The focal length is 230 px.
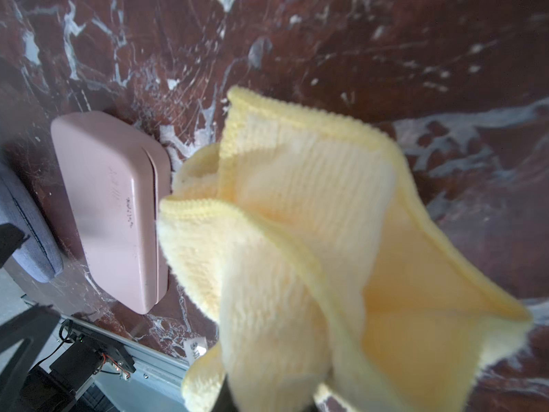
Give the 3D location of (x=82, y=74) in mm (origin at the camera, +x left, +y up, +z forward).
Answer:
(123, 79, 142)

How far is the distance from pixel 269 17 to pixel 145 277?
0.579ft

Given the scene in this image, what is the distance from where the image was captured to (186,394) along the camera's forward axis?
9.6 cm

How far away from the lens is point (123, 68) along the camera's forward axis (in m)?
0.129

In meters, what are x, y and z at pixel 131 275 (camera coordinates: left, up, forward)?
(0.113, -0.051, 0.177)

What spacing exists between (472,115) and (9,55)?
0.936 feet

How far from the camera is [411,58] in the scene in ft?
0.272

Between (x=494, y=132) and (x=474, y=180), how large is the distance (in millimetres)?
17

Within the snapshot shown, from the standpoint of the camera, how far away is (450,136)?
89 millimetres

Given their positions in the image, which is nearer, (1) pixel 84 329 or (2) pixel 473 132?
(2) pixel 473 132

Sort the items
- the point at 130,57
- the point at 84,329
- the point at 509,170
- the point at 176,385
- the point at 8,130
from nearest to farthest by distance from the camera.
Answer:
the point at 509,170 → the point at 130,57 → the point at 8,130 → the point at 176,385 → the point at 84,329

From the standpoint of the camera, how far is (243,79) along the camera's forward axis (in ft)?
0.353

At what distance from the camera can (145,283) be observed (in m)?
0.177

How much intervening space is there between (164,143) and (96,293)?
29.8 centimetres

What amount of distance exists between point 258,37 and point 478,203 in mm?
110

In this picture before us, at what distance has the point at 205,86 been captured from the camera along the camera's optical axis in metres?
0.116

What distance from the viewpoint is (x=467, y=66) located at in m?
0.079

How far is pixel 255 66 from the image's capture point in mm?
103

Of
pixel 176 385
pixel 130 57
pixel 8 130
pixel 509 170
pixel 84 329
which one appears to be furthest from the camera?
pixel 84 329

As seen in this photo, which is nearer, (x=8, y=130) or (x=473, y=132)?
(x=473, y=132)

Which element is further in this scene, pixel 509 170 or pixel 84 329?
pixel 84 329

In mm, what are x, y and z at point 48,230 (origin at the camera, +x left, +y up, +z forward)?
(274, -28, 267)

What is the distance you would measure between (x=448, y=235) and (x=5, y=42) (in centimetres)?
29.8
